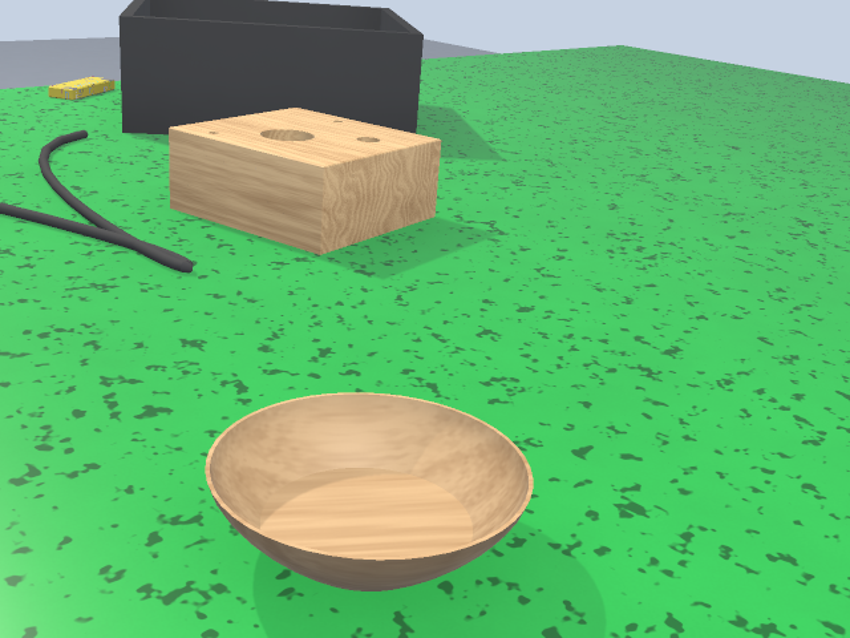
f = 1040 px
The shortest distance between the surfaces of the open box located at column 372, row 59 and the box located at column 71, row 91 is 20 mm.
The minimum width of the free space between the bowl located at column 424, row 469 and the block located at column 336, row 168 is 188 mm.
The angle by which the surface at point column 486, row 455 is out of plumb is 34 deg.
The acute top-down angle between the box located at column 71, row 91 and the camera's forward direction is 14 deg.
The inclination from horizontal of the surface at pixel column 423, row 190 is 90 deg.
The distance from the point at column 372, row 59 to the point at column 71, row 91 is 235 mm.
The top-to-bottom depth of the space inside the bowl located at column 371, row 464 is 17 mm.
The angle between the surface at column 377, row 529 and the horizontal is 0 deg.
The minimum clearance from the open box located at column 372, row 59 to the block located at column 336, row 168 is 103 mm.
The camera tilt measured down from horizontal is 22 deg.
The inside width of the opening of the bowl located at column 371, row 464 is 79 mm.
